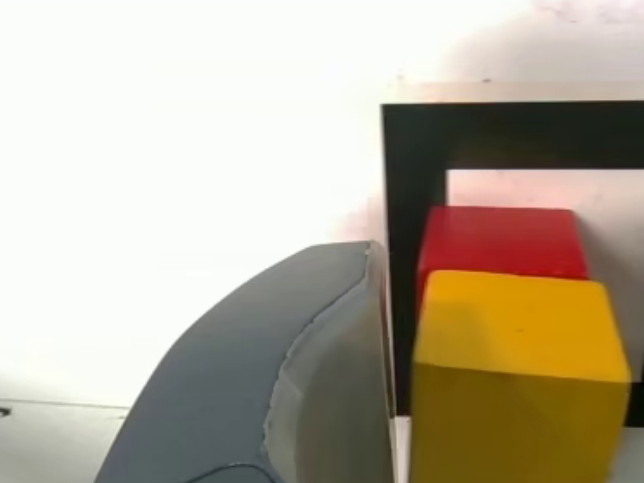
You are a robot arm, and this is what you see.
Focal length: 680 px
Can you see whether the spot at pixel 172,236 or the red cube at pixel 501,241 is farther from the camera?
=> The spot at pixel 172,236
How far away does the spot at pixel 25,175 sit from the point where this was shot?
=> 22 cm
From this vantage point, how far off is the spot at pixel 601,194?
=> 18 cm
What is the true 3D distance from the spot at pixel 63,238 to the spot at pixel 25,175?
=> 2 cm
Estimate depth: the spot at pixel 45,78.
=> 21 cm
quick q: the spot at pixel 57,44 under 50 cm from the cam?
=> Yes
